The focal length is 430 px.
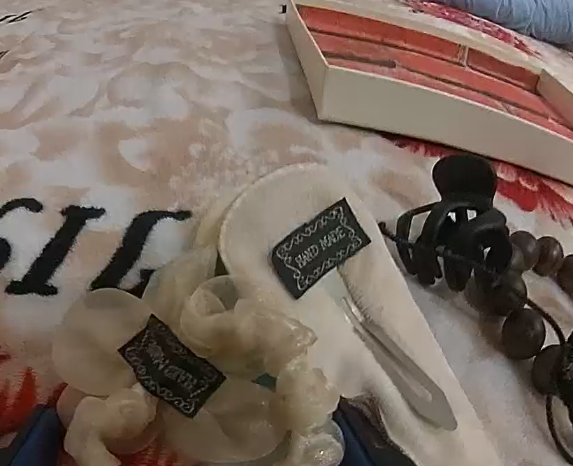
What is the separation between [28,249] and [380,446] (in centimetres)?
14.0

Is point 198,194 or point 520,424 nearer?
point 520,424

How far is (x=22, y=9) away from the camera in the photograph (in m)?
0.47

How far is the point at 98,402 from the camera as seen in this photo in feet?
0.29

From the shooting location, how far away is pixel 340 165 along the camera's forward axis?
22.6 centimetres

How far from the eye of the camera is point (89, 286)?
0.14m

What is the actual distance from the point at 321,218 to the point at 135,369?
6.8 centimetres

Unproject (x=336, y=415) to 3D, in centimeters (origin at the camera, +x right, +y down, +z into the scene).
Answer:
(1.4, 4.3, 9.8)

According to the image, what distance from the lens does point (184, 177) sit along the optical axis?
0.638 feet

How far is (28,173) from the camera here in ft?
0.60

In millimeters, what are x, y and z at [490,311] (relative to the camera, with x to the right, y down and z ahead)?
(87, 29, 165)

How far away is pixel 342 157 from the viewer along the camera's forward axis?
0.23m

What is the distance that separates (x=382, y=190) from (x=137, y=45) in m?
0.24

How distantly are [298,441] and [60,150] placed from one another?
185 millimetres

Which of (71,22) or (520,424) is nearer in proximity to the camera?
(520,424)

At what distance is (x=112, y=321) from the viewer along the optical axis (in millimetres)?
102

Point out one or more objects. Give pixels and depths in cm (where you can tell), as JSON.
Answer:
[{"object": "white tray", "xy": [421, 115], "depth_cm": 24.8}, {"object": "cream snap hair clip", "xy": [337, 304], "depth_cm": 12.7}, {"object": "wooden bead bracelet", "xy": [539, 304]}]

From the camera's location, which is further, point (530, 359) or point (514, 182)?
point (514, 182)
